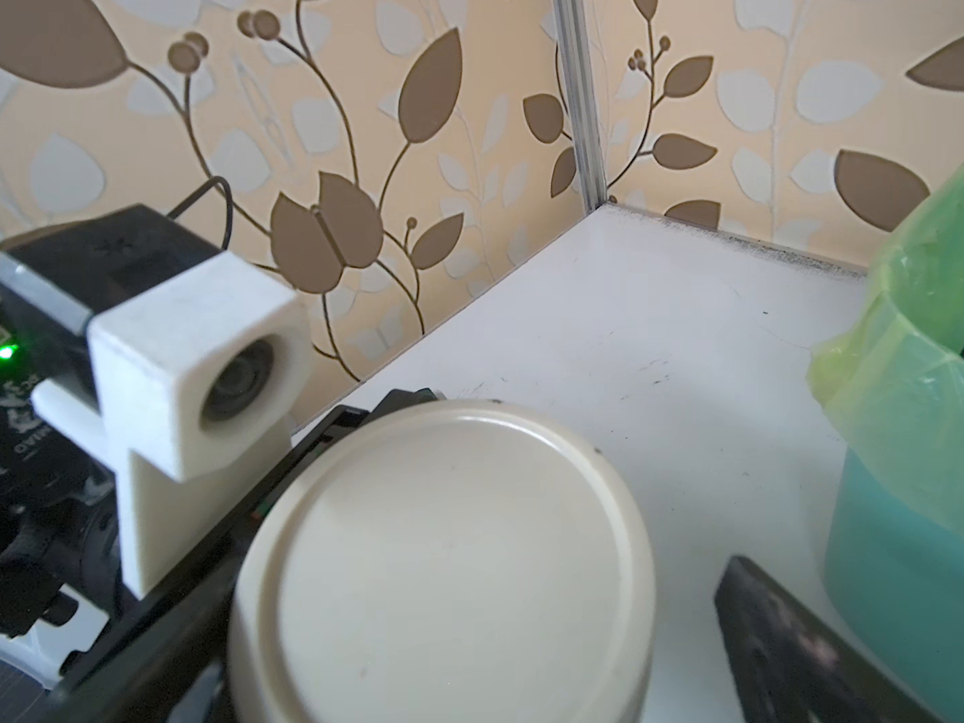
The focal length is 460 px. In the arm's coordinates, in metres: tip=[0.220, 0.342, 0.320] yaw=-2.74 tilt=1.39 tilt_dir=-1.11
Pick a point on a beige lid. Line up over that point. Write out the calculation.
Beige lid: at (441, 561)
Going straight down, the gripper lands at: (487, 585)
Error right in the picture ~ -0.005 m
Error up in the picture ~ -0.001 m
Picture right, in the arm's axes = (cos(yaw), sin(yaw)) = (cos(-2.74), sin(-2.74)) = (-0.920, -0.391)
Picture up, in the arm's axes = (-sin(yaw), cos(yaw)) = (0.391, -0.920)
Move = error right * picture right + error up * picture up = -0.005 * (-0.920, -0.391) + (-0.001) * (0.391, -0.920) = (0.004, 0.003) m
Target = tip + move = (0.220, 0.342) + (0.004, 0.003) = (0.224, 0.345) m
Distance to move = sqrt(0.004**2 + 0.003**2) = 0.005 m
Lined up before the move (within 0.02 m)? 0.005 < 0.02, so yes
